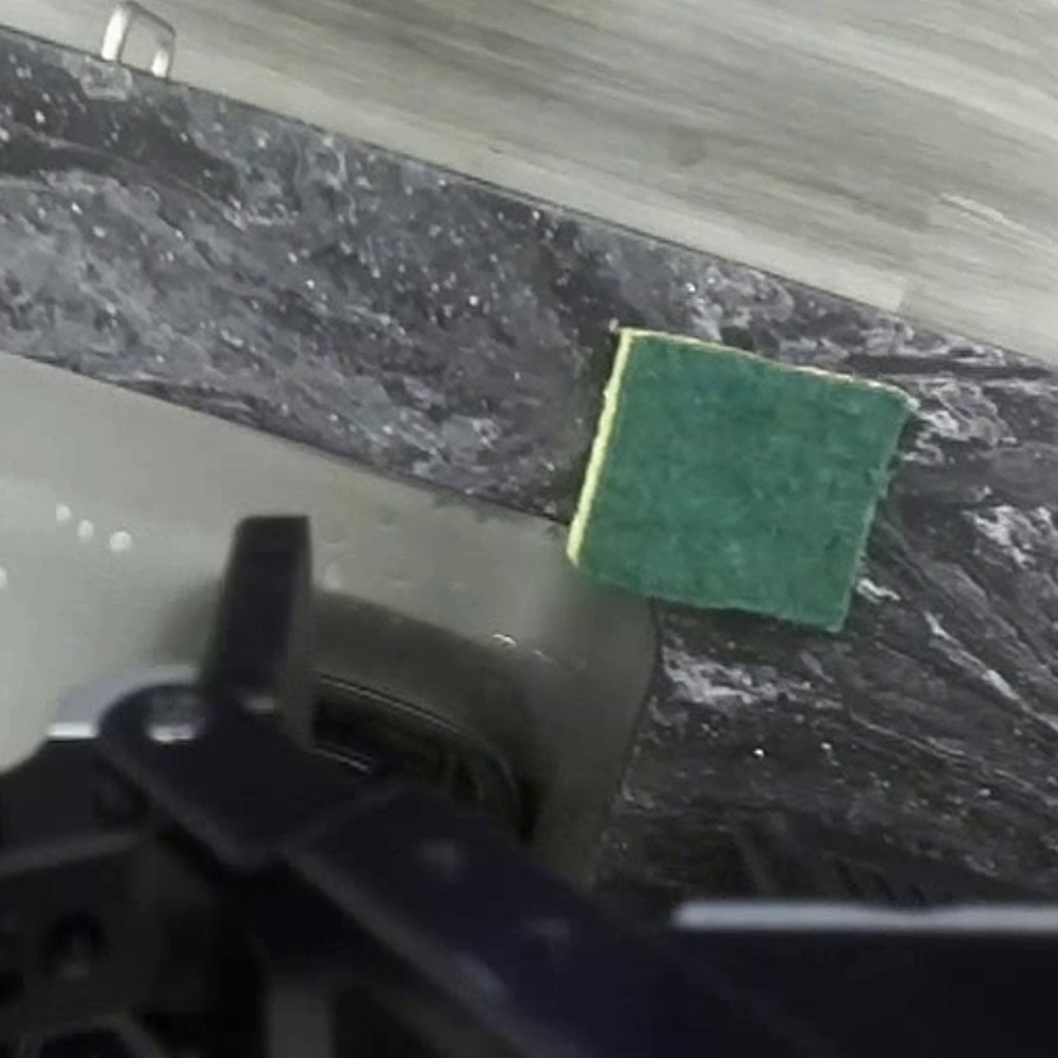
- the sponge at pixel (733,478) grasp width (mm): 81
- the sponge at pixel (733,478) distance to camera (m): 0.418
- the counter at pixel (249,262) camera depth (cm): 41.9
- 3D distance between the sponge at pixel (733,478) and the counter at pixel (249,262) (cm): 14.5
